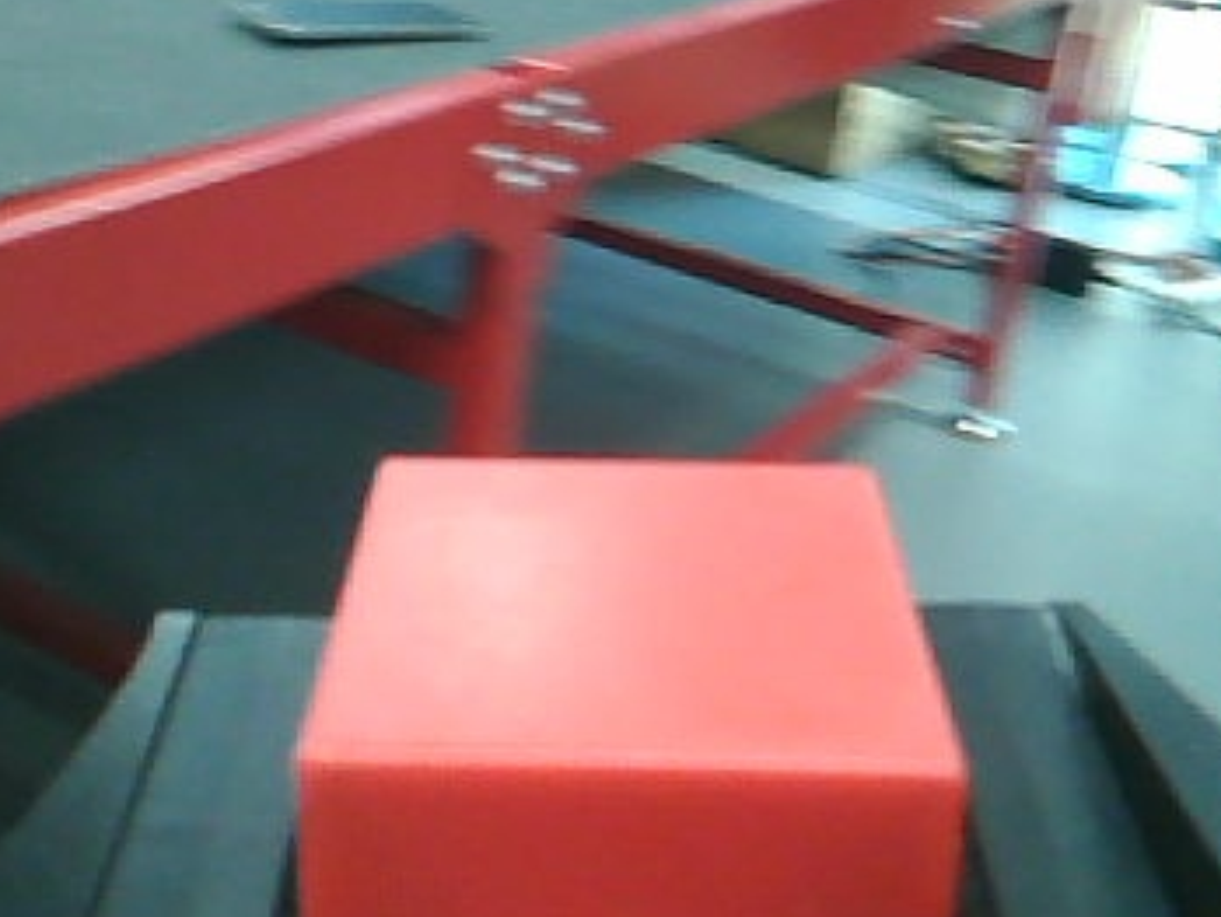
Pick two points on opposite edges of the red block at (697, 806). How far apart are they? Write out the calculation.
Actual size ≈ 3.6 cm
Opposite edges: (302, 806), (967, 806)
Size in the image = 967 - 302 = 665 px
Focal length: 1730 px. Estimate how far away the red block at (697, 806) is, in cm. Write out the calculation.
Distance = focal length × actual size / size in the image = 1730 × 3.6 / 665 = 9.4 cm
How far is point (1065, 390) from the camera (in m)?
2.93
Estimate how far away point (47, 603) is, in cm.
175.5
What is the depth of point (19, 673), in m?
1.74
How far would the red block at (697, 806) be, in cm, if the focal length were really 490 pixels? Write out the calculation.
Distance = focal length × actual size / size in the image = 490 × 3.6 / 665 = 2.7 cm
